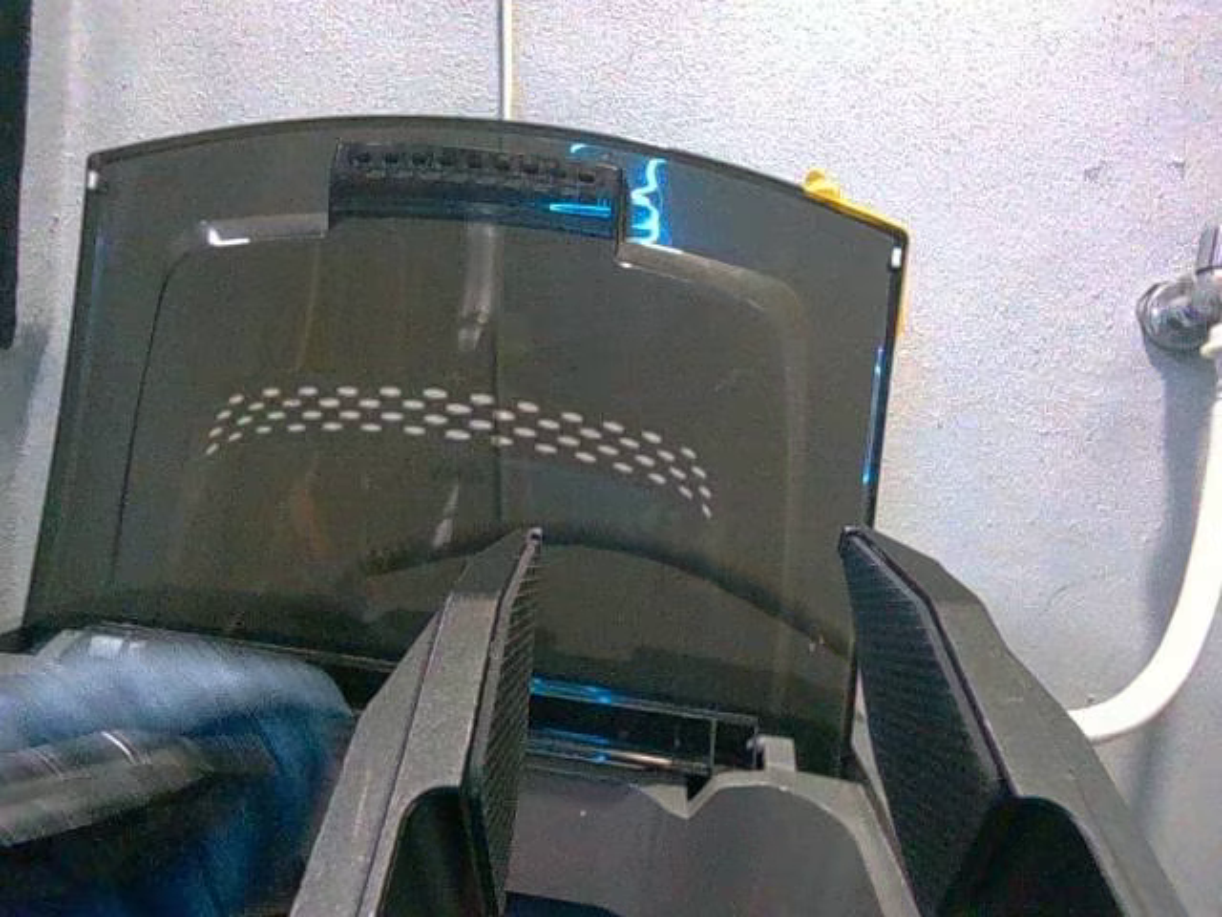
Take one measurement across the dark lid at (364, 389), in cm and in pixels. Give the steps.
True span ~ 42.0 cm
Endpoints: (74, 337), (874, 482)
Span in pixels = sqrt((874 - 74)**2 + (482 - 337)**2) = 813 px
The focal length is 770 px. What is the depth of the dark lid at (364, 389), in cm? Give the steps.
Distance = focal length * true span / span in pixels = 770 * 42.0 / 813 = 39.8 cm
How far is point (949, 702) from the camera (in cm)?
7.7
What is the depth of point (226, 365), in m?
0.399
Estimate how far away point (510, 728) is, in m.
0.084
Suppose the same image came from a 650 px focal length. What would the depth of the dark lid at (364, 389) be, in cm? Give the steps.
Distance = focal length * true span / span in pixels = 650 * 42.0 / 813 = 33.6 cm
